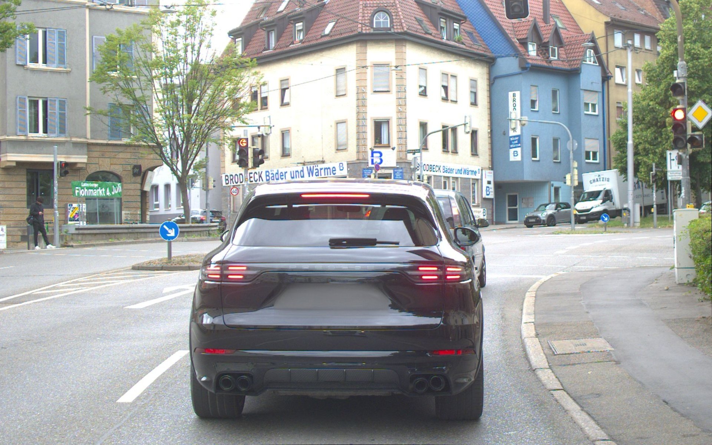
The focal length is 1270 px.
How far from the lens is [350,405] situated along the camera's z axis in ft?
26.5

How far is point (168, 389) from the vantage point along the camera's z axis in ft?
33.5

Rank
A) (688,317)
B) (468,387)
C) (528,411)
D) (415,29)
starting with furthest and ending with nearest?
(415,29)
(688,317)
(528,411)
(468,387)

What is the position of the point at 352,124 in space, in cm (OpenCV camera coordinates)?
(-8, -552, 7566)

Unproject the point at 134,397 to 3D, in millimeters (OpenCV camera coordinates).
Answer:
(-1692, 1375, 9803)

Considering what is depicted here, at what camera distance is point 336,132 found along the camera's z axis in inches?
3021

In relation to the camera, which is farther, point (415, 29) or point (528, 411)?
point (415, 29)

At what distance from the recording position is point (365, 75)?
7449 cm

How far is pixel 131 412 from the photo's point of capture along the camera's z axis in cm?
919

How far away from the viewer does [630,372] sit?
10.8m

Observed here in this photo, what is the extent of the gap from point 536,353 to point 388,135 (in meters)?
67.3

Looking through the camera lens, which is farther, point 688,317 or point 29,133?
point 29,133

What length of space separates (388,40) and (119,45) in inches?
834

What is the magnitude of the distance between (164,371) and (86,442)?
320cm

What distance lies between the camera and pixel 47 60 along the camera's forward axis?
210ft

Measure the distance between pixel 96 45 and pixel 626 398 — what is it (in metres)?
53.7

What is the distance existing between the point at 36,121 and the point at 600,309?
153 feet

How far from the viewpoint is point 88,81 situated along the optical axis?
197 feet

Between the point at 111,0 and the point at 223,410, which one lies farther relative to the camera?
the point at 111,0

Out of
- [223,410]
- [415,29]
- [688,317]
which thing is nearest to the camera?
[223,410]

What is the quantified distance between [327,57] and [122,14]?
18.1 meters

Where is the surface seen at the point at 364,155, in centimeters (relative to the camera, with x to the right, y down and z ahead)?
(63, -365, 7439)

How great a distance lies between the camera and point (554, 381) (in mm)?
10768
